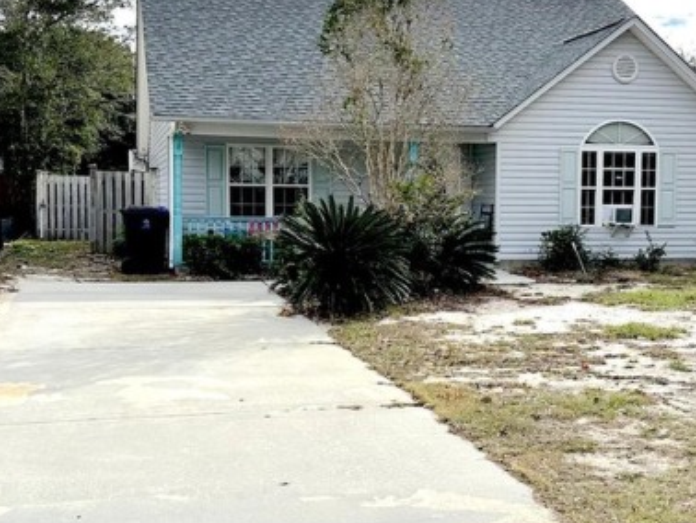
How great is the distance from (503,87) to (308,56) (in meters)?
4.02

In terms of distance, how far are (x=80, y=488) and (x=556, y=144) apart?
1470 centimetres

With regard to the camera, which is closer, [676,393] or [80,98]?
[676,393]

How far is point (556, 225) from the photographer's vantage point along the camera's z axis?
18.8 metres

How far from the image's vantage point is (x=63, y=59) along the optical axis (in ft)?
107

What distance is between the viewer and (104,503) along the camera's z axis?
16.8 feet

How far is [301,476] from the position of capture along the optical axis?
5550 mm

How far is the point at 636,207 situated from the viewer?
19.1 meters

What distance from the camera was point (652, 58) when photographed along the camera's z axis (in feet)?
61.6

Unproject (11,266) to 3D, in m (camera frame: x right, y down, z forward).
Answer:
(-6.10, 0.08, 18.87)

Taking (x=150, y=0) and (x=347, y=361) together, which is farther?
(x=150, y=0)

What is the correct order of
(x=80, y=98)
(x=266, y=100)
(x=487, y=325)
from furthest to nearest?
(x=80, y=98) → (x=266, y=100) → (x=487, y=325)

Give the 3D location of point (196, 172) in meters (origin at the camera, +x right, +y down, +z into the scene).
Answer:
(-2.74, -1.63, 18.49)

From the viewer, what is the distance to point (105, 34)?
117ft

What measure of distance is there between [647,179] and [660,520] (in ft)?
50.3

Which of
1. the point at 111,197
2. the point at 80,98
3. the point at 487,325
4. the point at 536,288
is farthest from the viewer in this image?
the point at 80,98

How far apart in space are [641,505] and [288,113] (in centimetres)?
1396

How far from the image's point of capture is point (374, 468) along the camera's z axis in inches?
224

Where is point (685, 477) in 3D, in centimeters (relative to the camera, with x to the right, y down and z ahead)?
(186, 119, 533)

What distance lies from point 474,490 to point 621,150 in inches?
585

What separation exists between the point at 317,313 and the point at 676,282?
6.85m

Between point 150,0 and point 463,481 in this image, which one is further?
point 150,0

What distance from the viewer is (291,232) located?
12.8 metres
